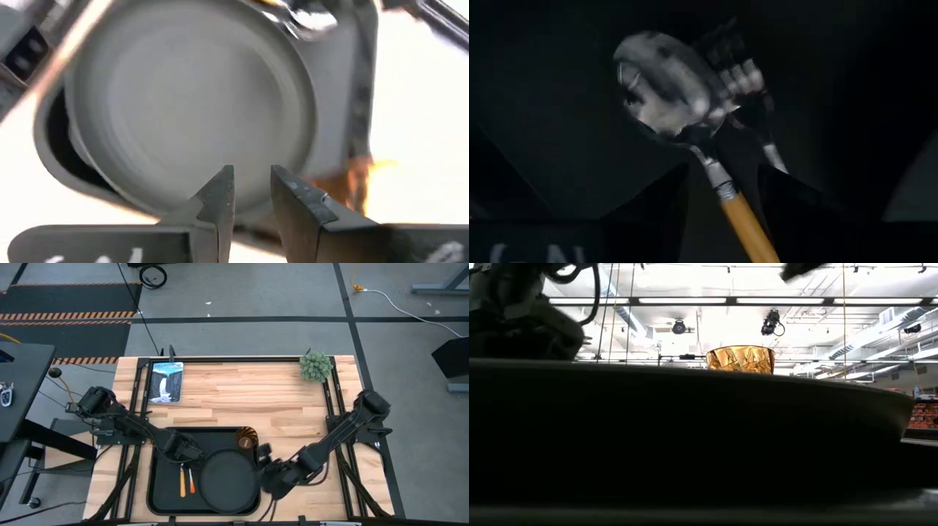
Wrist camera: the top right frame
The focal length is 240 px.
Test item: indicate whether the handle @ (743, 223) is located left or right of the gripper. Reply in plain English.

In this image, the handle @ (743, 223) sits on the gripper's right.

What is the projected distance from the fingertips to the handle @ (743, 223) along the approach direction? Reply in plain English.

The approach-axis offset between the TCP and the handle @ (743, 223) is 1.7 centimeters.

